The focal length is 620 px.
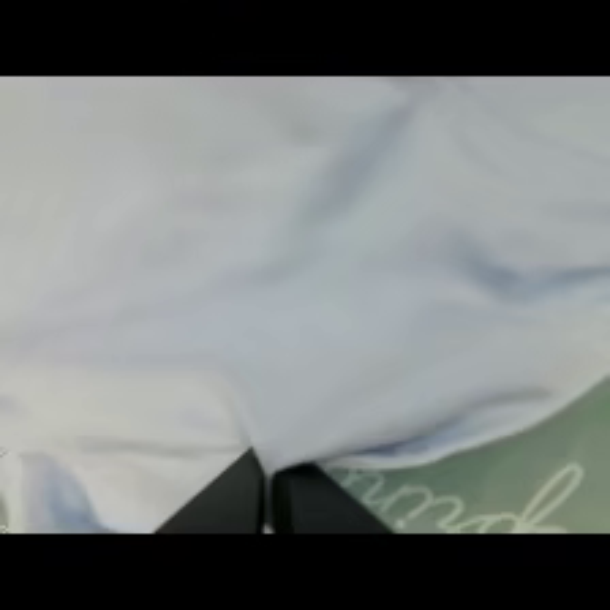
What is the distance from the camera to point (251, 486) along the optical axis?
6.22 inches

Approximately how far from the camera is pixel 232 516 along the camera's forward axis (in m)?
0.14

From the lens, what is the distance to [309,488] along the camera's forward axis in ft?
0.51

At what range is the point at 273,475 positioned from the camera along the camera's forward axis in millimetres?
179

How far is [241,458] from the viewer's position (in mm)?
179

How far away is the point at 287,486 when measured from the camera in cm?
16.5

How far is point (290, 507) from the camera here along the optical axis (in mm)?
162
